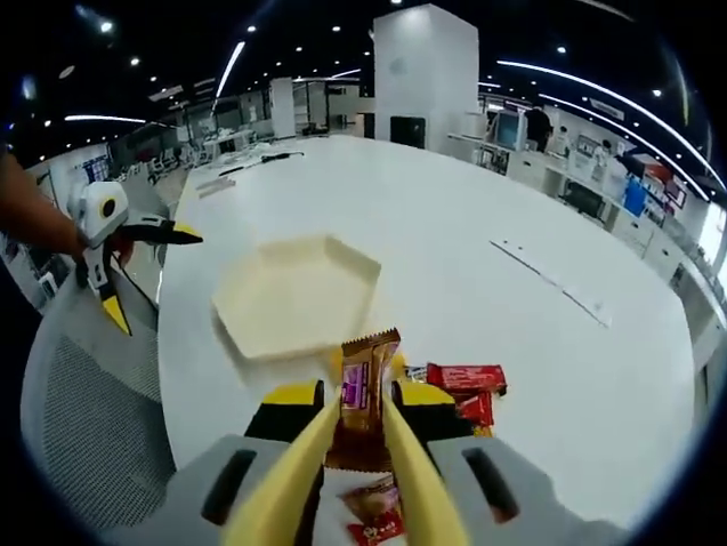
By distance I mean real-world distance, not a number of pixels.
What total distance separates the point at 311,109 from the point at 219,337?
22.064 ft

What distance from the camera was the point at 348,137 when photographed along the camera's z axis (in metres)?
1.54

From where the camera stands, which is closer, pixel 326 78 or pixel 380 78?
pixel 380 78

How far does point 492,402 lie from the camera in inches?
7.52

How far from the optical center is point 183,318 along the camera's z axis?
27.2 cm

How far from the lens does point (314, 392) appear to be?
0.09 meters

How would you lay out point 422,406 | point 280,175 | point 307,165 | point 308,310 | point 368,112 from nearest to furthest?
point 422,406 → point 308,310 → point 280,175 → point 307,165 → point 368,112

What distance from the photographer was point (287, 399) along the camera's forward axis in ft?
0.28

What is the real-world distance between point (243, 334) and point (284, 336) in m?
0.05

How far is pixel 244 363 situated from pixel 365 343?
0.17m

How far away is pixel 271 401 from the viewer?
3.18 inches

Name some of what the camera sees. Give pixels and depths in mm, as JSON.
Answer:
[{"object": "brown snack bar", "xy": [364, 387], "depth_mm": 113}, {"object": "thin strip", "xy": [547, 279], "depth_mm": 334}]

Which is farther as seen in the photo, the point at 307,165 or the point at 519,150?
the point at 519,150

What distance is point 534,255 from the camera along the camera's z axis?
0.39 meters

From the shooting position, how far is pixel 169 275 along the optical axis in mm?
346

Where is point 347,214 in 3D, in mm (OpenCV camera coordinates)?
(-34, -125, 503)

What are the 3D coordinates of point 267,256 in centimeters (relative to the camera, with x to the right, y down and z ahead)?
(-14.7, -2.6, 34.9)

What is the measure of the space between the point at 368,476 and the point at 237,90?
7.10 m
